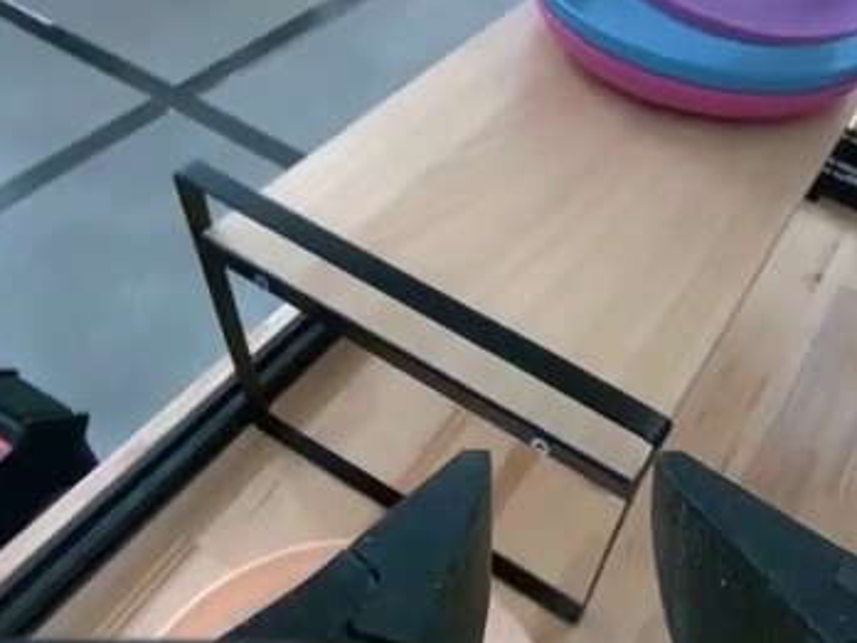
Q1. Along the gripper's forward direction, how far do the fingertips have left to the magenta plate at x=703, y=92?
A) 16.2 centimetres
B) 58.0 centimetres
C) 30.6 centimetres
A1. C

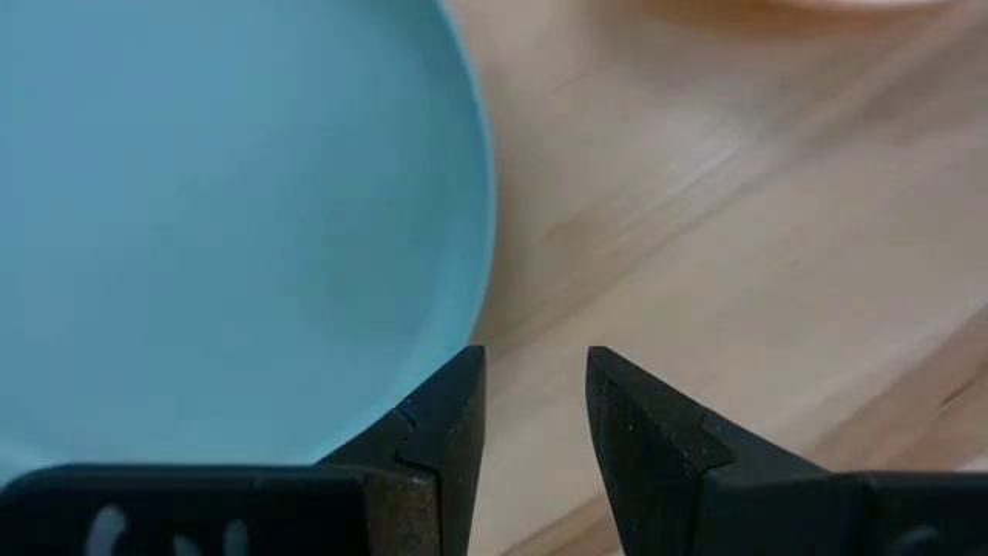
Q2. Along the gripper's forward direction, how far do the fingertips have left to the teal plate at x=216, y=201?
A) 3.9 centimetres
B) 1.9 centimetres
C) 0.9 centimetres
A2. A

